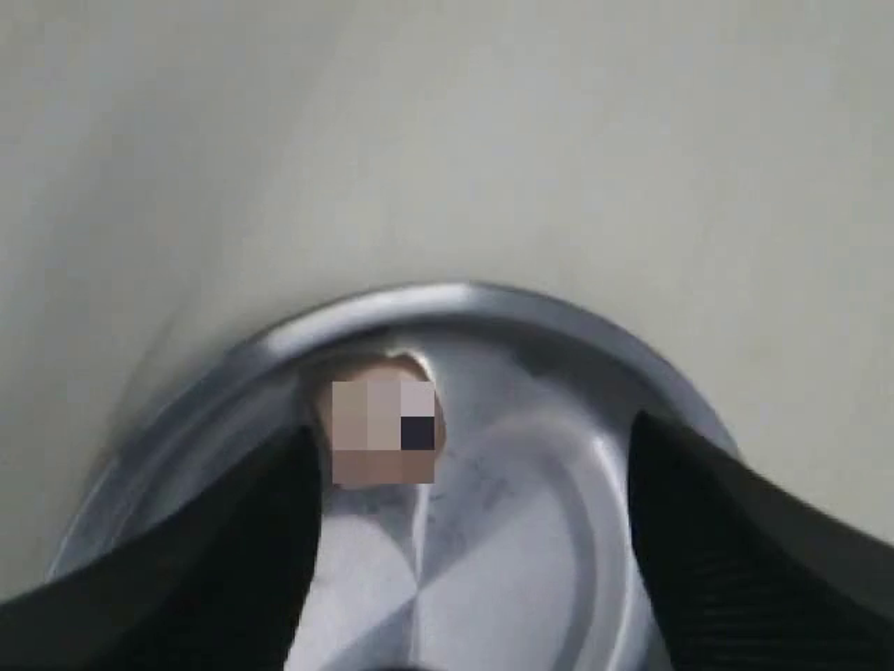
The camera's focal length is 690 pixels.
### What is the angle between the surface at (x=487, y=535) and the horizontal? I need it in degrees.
2

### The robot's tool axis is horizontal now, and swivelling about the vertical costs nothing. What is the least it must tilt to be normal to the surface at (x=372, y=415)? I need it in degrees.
79

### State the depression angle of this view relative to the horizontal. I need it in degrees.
72

